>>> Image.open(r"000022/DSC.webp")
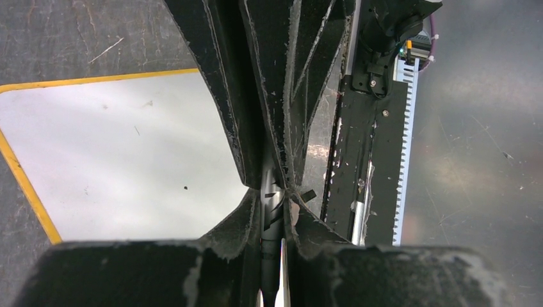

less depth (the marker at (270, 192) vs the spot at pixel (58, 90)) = marker at (270, 192)
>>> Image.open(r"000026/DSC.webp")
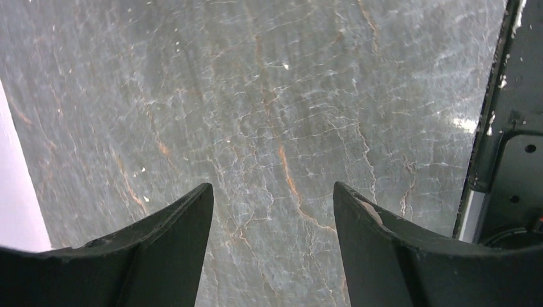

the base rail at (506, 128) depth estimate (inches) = 8.0
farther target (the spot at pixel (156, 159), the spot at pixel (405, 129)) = spot at pixel (156, 159)
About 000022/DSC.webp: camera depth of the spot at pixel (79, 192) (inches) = 9.3
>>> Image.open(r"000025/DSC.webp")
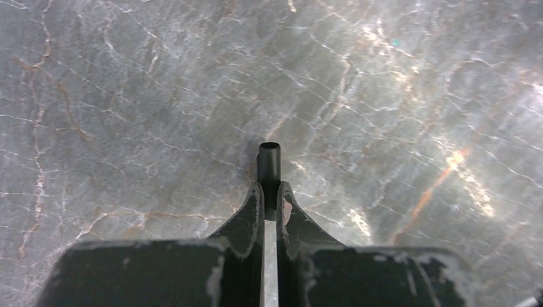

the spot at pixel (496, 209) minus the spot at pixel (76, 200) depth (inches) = 1.5
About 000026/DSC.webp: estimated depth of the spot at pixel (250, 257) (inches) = 13.9
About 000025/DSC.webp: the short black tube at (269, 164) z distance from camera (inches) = 5.2
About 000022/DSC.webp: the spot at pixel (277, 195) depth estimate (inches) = 4.3
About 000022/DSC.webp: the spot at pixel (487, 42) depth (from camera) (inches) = 19.8
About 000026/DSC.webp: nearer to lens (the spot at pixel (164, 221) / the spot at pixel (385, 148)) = spot at pixel (164, 221)
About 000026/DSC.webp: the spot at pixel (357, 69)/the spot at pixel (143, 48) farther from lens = spot at pixel (143, 48)
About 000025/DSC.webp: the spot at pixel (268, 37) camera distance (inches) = 5.1
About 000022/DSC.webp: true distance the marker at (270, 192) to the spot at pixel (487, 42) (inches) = 23.6
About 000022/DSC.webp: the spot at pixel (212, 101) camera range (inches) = 13.9
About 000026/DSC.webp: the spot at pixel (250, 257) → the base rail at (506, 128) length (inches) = 11.6
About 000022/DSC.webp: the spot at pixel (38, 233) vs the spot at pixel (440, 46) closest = spot at pixel (38, 233)
